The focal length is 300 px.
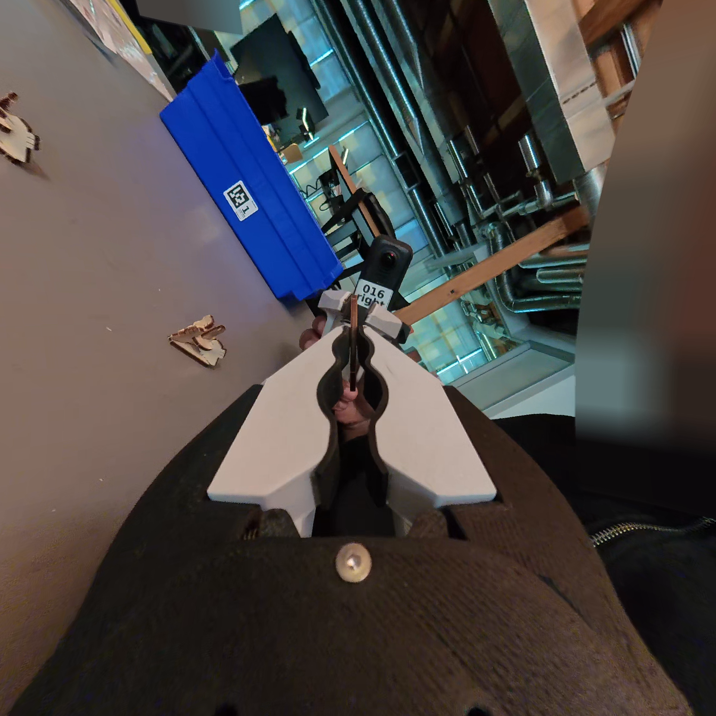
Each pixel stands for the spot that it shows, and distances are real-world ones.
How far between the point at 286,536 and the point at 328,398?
45 millimetres

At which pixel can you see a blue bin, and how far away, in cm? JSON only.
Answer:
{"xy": [248, 186], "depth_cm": 38.9}

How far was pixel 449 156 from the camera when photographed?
13.975ft

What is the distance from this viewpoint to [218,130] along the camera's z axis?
0.372m

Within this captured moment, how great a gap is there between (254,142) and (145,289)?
298mm

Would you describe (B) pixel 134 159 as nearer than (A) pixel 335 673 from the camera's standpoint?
No

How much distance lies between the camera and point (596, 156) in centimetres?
212.5

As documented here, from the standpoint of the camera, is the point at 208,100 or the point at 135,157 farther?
the point at 208,100

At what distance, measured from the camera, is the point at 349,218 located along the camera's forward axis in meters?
1.681

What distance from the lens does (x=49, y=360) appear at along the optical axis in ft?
0.352

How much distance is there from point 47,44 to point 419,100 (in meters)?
5.269

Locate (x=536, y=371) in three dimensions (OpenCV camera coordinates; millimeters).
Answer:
(2010, 154, 3391)

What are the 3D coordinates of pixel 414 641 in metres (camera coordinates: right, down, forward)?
(0.008, 0.040, 0.042)

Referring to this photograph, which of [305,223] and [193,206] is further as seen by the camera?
[305,223]

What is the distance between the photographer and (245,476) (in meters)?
0.068

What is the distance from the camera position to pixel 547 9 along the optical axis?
1.909 meters

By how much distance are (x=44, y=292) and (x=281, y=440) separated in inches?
4.81

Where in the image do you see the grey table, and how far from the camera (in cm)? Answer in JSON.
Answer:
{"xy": [97, 271], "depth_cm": 15.0}

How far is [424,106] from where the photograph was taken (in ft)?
13.543
